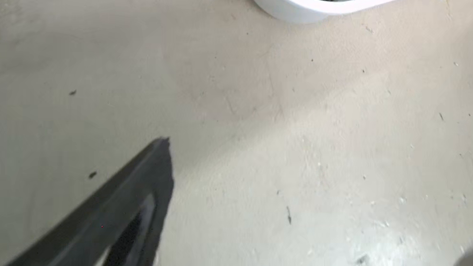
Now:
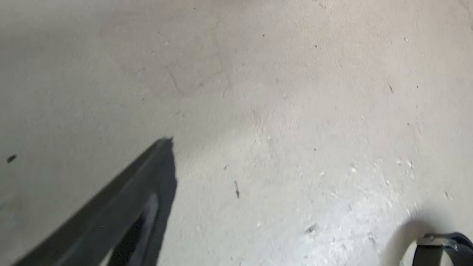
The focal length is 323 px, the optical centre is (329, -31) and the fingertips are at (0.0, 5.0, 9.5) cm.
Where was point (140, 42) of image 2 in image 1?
[200, 68]
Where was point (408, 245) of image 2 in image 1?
out of view
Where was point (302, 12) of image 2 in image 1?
[349, 37]
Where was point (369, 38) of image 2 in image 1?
[418, 63]
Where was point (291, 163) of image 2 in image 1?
[341, 190]
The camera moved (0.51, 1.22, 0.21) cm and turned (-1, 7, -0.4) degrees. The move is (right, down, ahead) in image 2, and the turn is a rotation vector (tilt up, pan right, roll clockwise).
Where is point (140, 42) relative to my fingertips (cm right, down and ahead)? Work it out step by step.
Same point in image 1: (200, 68)
Lens distortion: small, but non-square pixels can throw off triangulation
Estimated depth ~ 17.7 cm
Right of the camera ~ -10.3 cm
Down from the camera ~ 3.8 cm
From the fingertips = (right, down, depth) - fingertips = (-10.3, 3.8, 17.7) - (0.0, 5.0, 9.5) = (-10.3, -1.2, 8.2) cm
Between the fingers? no
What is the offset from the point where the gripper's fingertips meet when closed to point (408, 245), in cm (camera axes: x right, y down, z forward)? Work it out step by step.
Same point in image 1: out of view, so can't triangulate
Estimated depth ~ 20.5 cm
Right of the camera ~ 5.0 cm
Down from the camera ~ 16.5 cm
From the fingertips = (right, down, depth) - fingertips = (5.0, 16.5, 20.5) - (0.0, 5.0, 9.5) = (5.0, 11.5, 11.0) cm
Between the fingers? no
